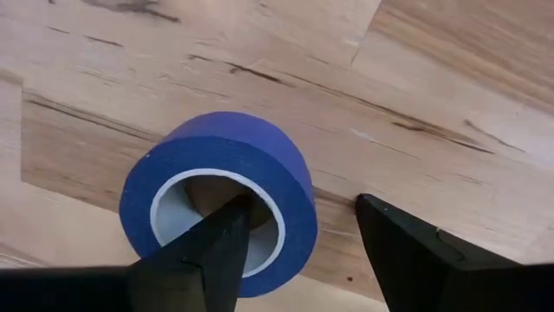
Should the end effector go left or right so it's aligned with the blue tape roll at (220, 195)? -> Left
